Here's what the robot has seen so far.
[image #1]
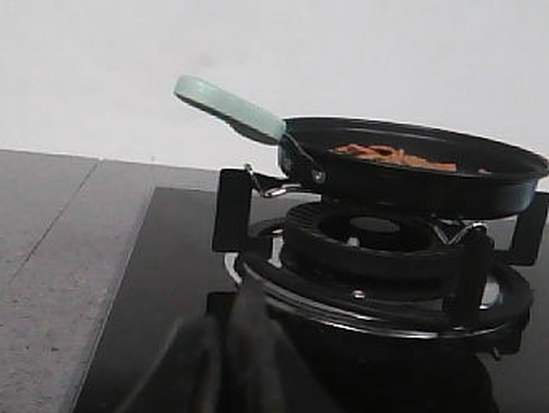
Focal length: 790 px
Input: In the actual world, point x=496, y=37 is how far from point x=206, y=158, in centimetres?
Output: roughly 28.7 centimetres
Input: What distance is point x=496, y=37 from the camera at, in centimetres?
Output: roughly 72.6 centimetres
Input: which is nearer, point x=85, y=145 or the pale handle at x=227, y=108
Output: the pale handle at x=227, y=108
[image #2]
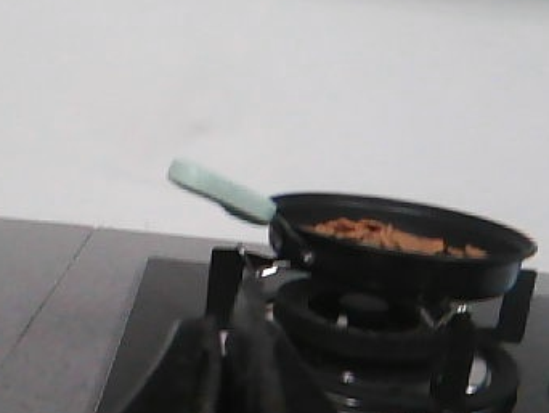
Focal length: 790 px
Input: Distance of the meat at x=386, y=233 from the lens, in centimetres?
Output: roughly 52.1 centimetres
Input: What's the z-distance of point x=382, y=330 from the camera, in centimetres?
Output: roughly 45.4 centimetres
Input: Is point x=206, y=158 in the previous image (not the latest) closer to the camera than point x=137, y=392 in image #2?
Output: no
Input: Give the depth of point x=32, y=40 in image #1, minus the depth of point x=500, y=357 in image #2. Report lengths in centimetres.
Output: 19.6 centimetres
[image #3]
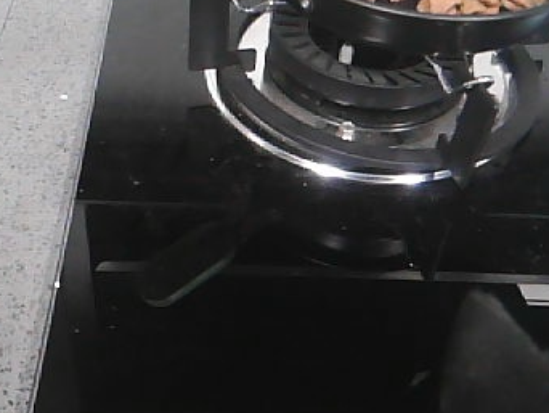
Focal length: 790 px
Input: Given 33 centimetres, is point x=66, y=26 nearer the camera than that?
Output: no
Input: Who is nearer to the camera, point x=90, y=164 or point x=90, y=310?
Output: point x=90, y=310
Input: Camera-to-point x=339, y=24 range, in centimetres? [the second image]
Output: roughly 71.6 centimetres
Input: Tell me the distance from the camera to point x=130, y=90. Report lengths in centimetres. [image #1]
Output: roughly 71.8 centimetres
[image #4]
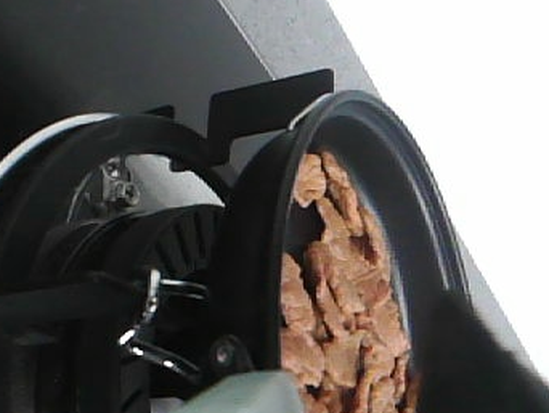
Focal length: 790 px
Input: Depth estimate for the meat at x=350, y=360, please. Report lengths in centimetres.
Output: roughly 25.2 centimetres
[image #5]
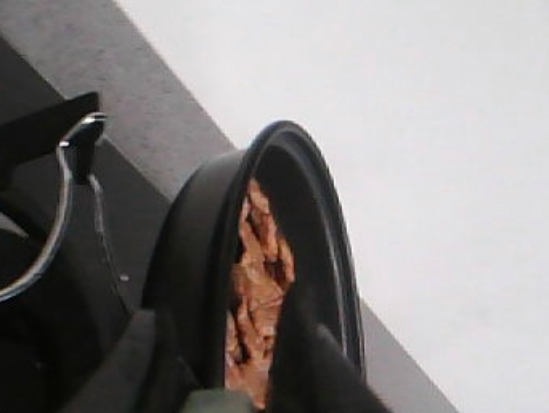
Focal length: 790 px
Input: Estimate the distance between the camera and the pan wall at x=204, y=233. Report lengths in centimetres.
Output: roughly 17.7 centimetres
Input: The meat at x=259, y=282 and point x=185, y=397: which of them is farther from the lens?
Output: the meat at x=259, y=282
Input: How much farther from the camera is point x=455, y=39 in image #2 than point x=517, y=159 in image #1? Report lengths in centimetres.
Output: 23.4 centimetres
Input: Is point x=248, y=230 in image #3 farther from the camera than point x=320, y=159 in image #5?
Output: yes
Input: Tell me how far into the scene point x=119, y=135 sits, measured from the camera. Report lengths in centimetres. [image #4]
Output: roughly 25.2 centimetres
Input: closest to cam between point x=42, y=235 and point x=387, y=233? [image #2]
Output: point x=387, y=233
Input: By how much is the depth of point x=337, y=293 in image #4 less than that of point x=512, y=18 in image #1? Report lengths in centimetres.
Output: 46.8 centimetres
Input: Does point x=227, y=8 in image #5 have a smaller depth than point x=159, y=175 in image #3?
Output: no
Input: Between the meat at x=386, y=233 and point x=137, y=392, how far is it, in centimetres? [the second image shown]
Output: roughly 43.1 centimetres
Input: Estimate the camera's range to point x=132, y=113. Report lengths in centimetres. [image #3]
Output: roughly 40.9 centimetres
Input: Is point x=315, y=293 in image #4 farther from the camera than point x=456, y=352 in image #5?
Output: no
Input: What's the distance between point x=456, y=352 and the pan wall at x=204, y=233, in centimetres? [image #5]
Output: roughly 72.5 centimetres
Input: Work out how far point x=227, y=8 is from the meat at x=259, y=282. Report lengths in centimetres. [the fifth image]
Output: roughly 26.8 centimetres
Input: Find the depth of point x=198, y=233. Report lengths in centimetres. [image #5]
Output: roughly 17.8 centimetres
